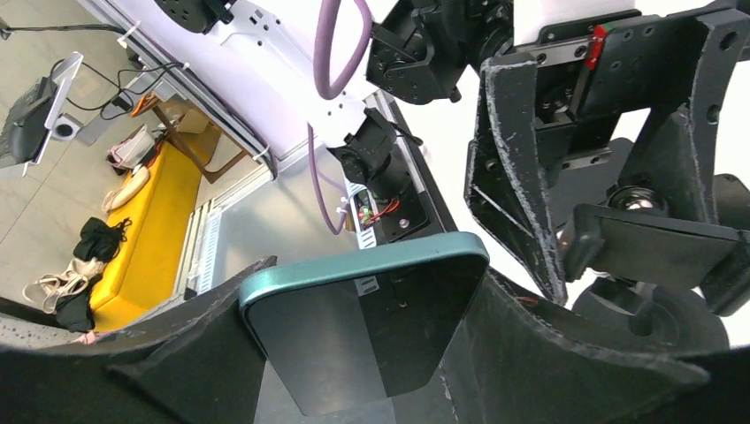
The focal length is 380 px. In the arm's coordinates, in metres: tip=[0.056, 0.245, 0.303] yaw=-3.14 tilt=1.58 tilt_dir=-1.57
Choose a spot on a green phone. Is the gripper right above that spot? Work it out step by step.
Green phone: at (363, 345)
Spot straight below the gripper: (548, 412)
Offset right in the picture ≈ -0.005 m
Offset up in the picture ≈ -0.032 m, ignoring height (the point only appears above the landing spot because of the viewpoint)
Picture right, in the arm's axes = (cos(yaw), sin(yaw)) = (cos(-3.14), sin(-3.14)) = (-1.000, -0.002)
Picture up, in the arm's axes = (-sin(yaw), cos(yaw)) = (0.002, -1.000)
Move = offset right · picture right + offset up · picture up = -0.005 · (-1.000, -0.002) + (-0.032) · (0.002, -1.000) = (0.005, 0.032) m
Goal = tip + move = (0.056, 0.245) + (0.005, 0.032) = (0.061, 0.277) m
Distance to move = √(0.005² + 0.032²) = 0.032 m
Lined up (within 0.02 m)? 0.032 ≥ 0.02, so no
